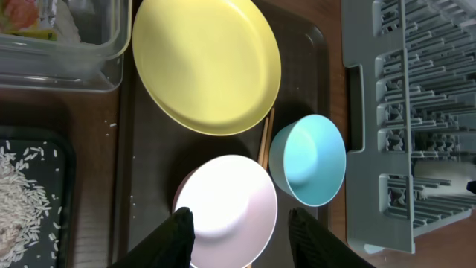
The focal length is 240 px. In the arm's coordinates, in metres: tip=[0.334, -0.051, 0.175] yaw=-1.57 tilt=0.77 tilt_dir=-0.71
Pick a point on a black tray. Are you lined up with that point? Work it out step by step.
Black tray: at (25, 138)
Spot straight below the gripper: (145, 180)
Error right in the picture ≈ -0.097 m
Error up in the picture ≈ 0.039 m
Picture right, in the arm's axes = (cos(yaw), sin(yaw)) = (cos(-1.57), sin(-1.57)) = (0.001, -1.000)
Picture up, in the arm's axes = (-sin(yaw), cos(yaw)) = (1.000, 0.001)
Move = error right × picture right + error up × picture up = -0.097 × (0.001, -1.000) + 0.039 × (1.000, 0.001) = (0.039, 0.097) m
Target = tip + move = (0.334, -0.051) + (0.039, 0.097) = (0.373, 0.046) m
Length of the move = √(0.039² + 0.097²) = 0.105 m
Lined up (within 0.02 m)? 0.105 ≥ 0.02, so no
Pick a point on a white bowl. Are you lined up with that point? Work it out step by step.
White bowl: at (227, 192)
Spot straight below the gripper: (145, 180)
Error right in the picture ≈ 0.094 m
Error up in the picture ≈ -0.017 m
Picture right, in the arm's axes = (cos(yaw), sin(yaw)) = (cos(-1.57), sin(-1.57)) = (0.001, -1.000)
Picture up, in the arm's axes = (-sin(yaw), cos(yaw)) = (1.000, 0.001)
Move = error right × picture right + error up × picture up = 0.094 × (0.001, -1.000) + (-0.017) × (1.000, 0.001) = (-0.017, -0.094) m
Target = tip + move = (0.334, -0.051) + (-0.017, -0.094) = (0.317, -0.145) m
Length of the move = √((-0.017)² + (-0.094)²) = 0.096 m
Lined up (within 0.02 m)? 0.096 ≥ 0.02, so no
